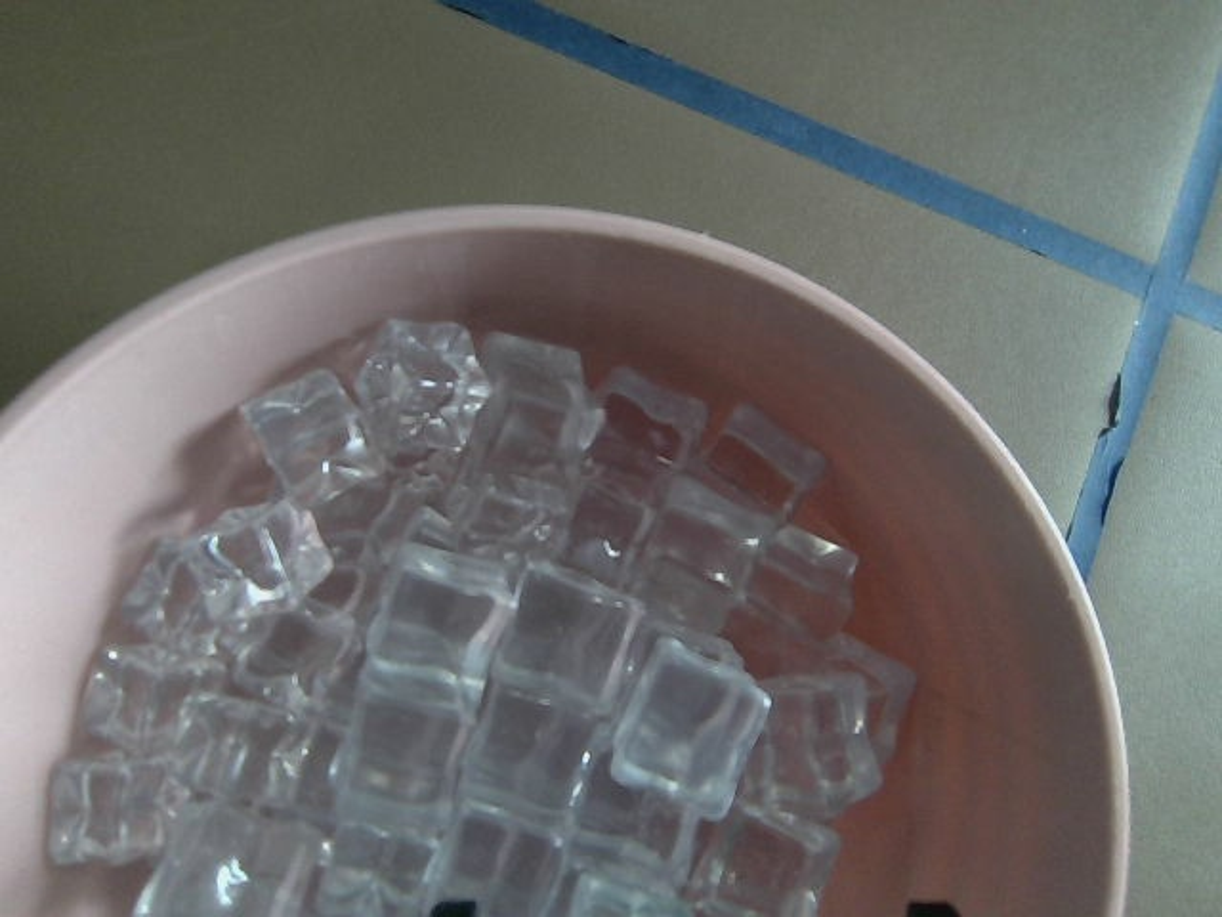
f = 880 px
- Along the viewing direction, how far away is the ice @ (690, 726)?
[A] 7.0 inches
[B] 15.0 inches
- [A]
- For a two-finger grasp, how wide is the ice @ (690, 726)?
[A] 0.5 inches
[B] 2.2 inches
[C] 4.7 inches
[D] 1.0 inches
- [D]
